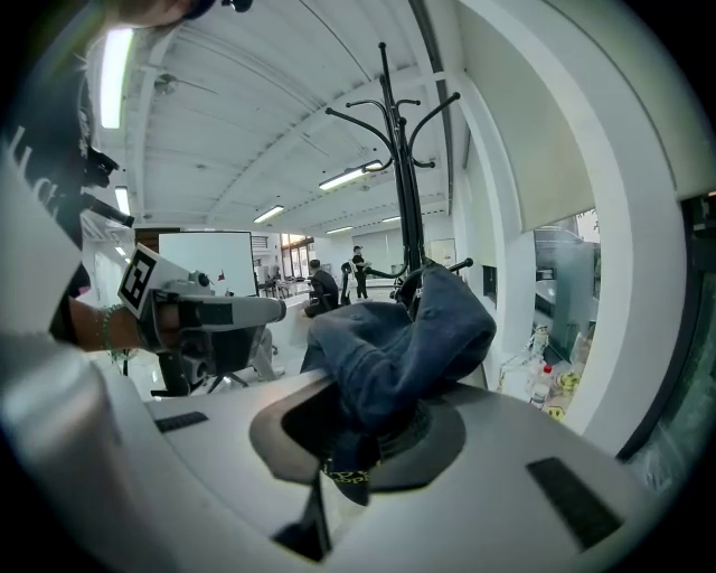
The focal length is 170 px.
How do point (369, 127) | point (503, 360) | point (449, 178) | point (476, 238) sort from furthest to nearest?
point (449, 178)
point (476, 238)
point (503, 360)
point (369, 127)

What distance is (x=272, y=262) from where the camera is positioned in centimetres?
389.3

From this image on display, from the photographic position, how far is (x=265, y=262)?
3.842 meters

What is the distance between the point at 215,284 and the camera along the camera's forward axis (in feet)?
5.707

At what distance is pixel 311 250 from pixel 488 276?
3681mm

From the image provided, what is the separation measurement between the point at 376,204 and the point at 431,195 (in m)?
1.565

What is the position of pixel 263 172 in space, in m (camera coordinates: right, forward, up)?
(-1.610, 2.324, 1.860)

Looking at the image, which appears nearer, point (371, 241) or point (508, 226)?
point (508, 226)

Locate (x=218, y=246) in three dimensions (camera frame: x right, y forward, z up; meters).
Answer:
(-1.800, 1.776, 0.469)

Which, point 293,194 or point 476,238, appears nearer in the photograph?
point 476,238

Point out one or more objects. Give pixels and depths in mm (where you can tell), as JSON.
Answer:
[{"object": "cap", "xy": [403, 336]}, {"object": "black coat rack", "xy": [403, 169], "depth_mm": 403}]

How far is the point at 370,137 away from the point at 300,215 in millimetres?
2893

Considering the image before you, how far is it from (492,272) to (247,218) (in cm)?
525.5

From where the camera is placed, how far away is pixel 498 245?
93.9 cm

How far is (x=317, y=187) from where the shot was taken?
10.988ft

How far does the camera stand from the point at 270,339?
1.643 metres

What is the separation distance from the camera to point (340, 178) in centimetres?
256.1

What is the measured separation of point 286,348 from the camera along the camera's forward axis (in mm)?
2352
